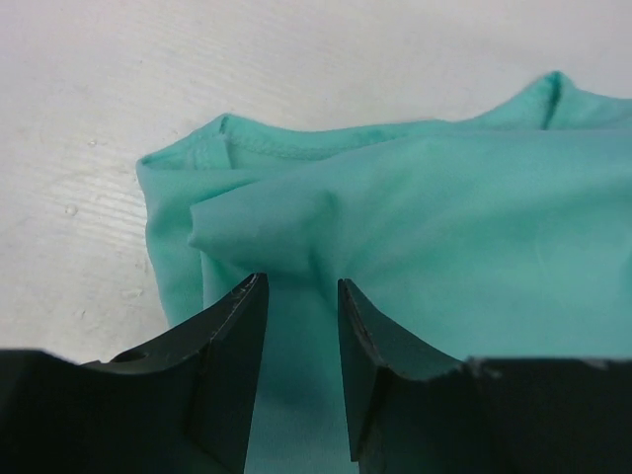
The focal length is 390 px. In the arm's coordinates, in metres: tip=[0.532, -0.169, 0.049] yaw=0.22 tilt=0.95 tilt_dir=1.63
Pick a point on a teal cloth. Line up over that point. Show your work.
Teal cloth: at (481, 227)
Where the gripper would land: (295, 283)
Error right in the image ≈ 0.081 m
Error up in the image ≈ 0.025 m
Image right, in the arm's axes = (cos(yaw), sin(yaw)) = (cos(0.22), sin(0.22)) = (0.976, 0.218)
Image up, in the arm's axes = (-sin(yaw), cos(yaw)) = (-0.218, 0.976)
Move = error right × image right + error up × image up = 0.081 × (0.976, 0.218) + 0.025 × (-0.218, 0.976) = (0.074, 0.042) m
Target = tip + move = (0.532, -0.169) + (0.074, 0.042) = (0.606, -0.127) m
Length of the move = √(0.074² + 0.042²) = 0.085 m
Already lined up (within 0.02 m)? 0.085 ≥ 0.02, so no
